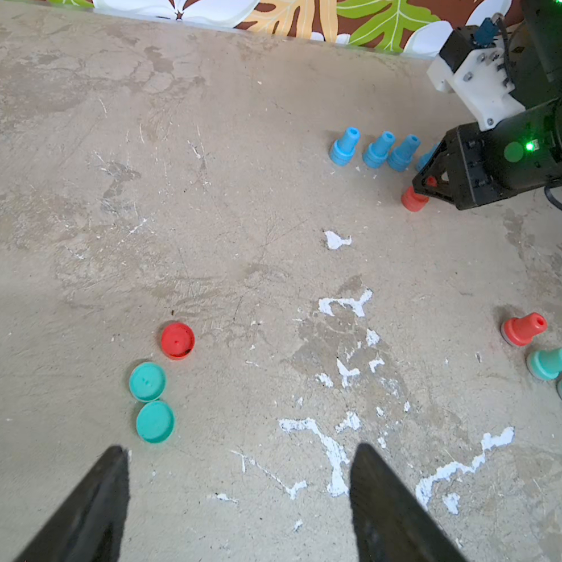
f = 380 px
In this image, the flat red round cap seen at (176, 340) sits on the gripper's left.
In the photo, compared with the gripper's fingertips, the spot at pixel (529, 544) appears lower.
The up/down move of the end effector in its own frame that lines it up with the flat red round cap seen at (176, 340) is 10.6cm down.
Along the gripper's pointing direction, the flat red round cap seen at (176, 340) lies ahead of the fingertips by 17.5cm.
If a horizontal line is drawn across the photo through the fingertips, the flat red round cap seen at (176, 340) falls above it.
